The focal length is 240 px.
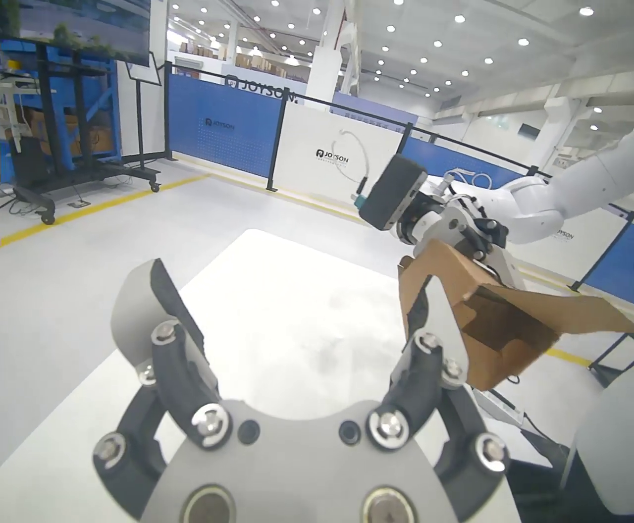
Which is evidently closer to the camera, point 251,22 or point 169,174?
point 169,174

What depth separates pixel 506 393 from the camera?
124.9cm

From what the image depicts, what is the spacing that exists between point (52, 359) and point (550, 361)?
9.293ft

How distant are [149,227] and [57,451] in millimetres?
1826

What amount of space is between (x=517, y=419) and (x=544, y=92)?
625.8 cm

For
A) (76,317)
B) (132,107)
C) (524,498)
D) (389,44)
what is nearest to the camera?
(524,498)

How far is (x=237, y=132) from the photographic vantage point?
297.7 cm

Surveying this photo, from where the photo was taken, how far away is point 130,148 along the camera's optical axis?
2685 mm

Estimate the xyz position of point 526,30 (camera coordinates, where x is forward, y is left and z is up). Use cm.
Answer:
(337.2, -374.7, 393.4)

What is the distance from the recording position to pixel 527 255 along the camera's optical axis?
2.960 m

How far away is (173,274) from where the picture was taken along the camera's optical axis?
1.384m

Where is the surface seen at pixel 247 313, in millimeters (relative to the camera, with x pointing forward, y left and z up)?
(448, 105, -90)

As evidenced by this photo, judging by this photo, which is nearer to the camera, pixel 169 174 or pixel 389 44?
pixel 169 174

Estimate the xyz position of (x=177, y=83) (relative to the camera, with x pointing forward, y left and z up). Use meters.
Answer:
(2.829, 1.572, 2.280)

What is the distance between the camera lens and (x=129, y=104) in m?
2.444

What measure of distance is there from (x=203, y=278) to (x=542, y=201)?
66.1cm

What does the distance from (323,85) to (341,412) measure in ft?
16.455

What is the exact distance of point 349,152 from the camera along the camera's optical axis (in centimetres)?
278.7

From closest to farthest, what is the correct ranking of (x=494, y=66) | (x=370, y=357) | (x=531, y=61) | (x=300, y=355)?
(x=300, y=355) < (x=370, y=357) < (x=531, y=61) < (x=494, y=66)

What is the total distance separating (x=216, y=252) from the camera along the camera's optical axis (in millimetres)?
1687

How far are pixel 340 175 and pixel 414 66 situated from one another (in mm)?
5141

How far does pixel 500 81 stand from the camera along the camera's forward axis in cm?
476.5

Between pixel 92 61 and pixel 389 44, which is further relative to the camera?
pixel 389 44
